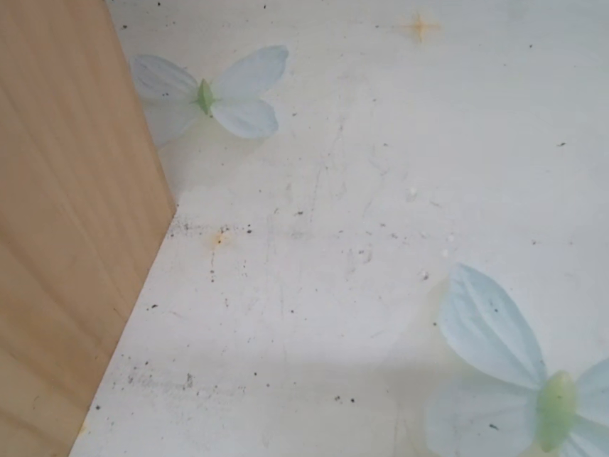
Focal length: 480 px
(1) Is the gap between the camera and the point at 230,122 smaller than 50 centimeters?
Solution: Yes.
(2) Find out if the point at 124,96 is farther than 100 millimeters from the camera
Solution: Yes.
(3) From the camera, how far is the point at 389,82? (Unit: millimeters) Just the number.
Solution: 307
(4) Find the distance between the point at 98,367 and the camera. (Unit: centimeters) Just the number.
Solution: 19.0
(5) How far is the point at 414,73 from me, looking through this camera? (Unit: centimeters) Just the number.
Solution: 31.1
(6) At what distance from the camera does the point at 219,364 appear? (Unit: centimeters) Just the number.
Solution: 19.8
